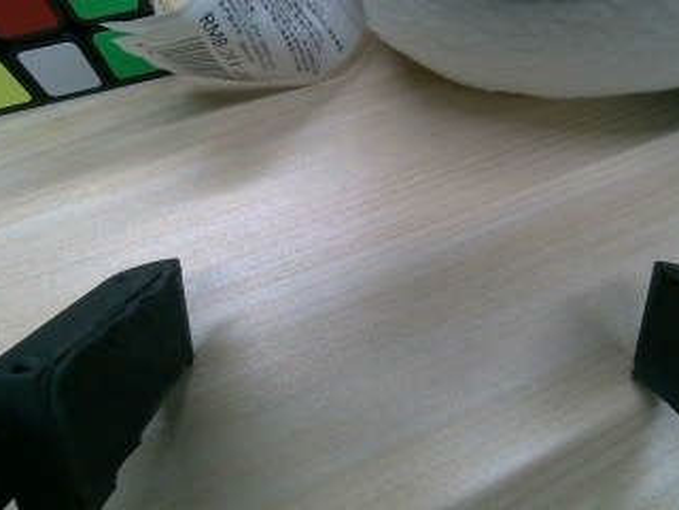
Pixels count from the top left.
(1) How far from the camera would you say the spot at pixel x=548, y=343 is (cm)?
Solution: The depth of the spot at pixel x=548, y=343 is 9.5 cm.
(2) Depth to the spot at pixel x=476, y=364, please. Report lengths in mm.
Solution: The spot at pixel x=476, y=364 is at a depth of 95 mm.
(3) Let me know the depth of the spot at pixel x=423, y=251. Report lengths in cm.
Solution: The spot at pixel x=423, y=251 lies at roughly 10.7 cm from the camera.
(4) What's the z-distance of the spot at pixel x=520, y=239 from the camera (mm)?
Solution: The spot at pixel x=520, y=239 lies at roughly 107 mm from the camera.
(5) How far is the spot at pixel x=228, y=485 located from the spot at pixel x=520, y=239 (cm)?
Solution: The vector from the spot at pixel x=228, y=485 to the spot at pixel x=520, y=239 has a length of 8.2 cm.
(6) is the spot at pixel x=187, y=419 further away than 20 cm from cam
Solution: no
